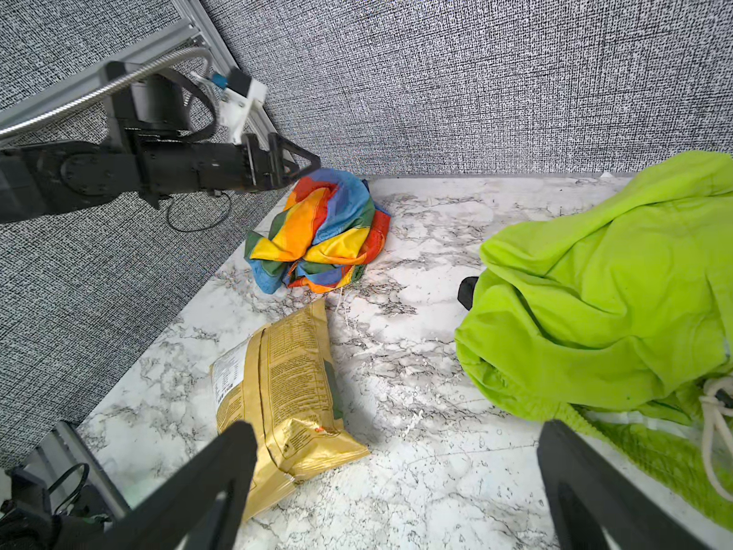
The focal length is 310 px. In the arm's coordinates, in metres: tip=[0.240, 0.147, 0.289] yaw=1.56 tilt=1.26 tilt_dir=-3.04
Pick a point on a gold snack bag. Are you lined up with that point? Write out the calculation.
Gold snack bag: pixel (275, 375)
Where the gripper would land if lowered vertically: (493, 537)
Offset right in the image ≈ -0.232 m
Offset up in the image ≈ 0.152 m
Image right, in the arm's axes = (cos(yaw), sin(yaw)) = (cos(1.56), sin(1.56)) = (0.011, 1.000)
Image up, in the arm's axes = (-sin(yaw), cos(yaw)) = (-1.000, 0.011)
Move = offset right * image right + offset up * image up = -0.232 * (0.011, 1.000) + 0.152 * (-1.000, 0.011) = (-0.155, -0.230) m
New position = tip + move = (0.240, 0.147) + (-0.155, -0.230) = (0.085, -0.083) m
Distance to move = sqrt((-0.155)^2 + (-0.230)^2) = 0.277 m
Lined up (within 0.02 m)? 0.277 >= 0.02, so no
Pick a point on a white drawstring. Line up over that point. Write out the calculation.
White drawstring: pixel (714, 409)
Where the gripper would land if lowered vertically: (493, 537)
Offset right in the image ≈ 0.174 m
Offset up in the image ≈ 0.051 m
Image right, in the arm's axes = (cos(yaw), sin(yaw)) = (cos(1.56), sin(1.56)) = (0.011, 1.000)
Image up, in the arm's axes = (-sin(yaw), cos(yaw)) = (-1.000, 0.011)
Move = offset right * image right + offset up * image up = 0.174 * (0.011, 1.000) + 0.051 * (-1.000, 0.011) = (-0.049, 0.175) m
New position = tip + move = (0.240, 0.147) + (-0.049, 0.175) = (0.191, 0.322) m
Distance to move = sqrt((-0.049)^2 + 0.175^2) = 0.182 m
Lined up already (within 0.02 m)? 0.182 >= 0.02, so no
